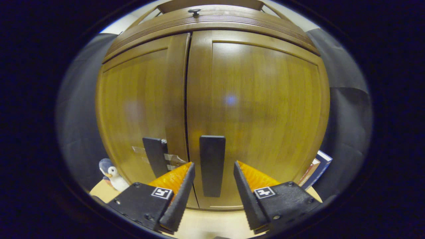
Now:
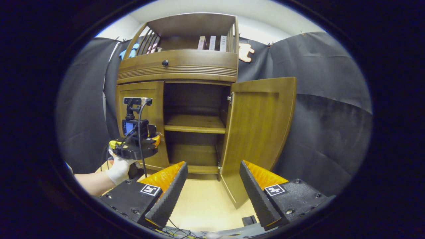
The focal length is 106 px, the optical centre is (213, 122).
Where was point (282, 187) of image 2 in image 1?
on the gripper
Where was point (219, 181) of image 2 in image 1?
hidden
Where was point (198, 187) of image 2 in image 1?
hidden
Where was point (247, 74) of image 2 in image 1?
hidden
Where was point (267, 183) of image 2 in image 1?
on the gripper
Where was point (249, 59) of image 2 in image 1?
hidden
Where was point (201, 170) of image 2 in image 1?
hidden
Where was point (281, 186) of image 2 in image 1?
on the gripper
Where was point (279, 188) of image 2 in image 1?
on the gripper
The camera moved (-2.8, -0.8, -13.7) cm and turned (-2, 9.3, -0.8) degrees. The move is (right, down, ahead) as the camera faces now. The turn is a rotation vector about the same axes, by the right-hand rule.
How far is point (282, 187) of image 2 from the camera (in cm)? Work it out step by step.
Match in image 1: it moves with the camera, so can't triangulate
Estimated depth ≈ 6.1 cm
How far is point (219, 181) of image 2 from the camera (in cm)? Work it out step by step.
Match in image 1: hidden, so can't triangulate
Estimated depth ≈ 57.7 cm
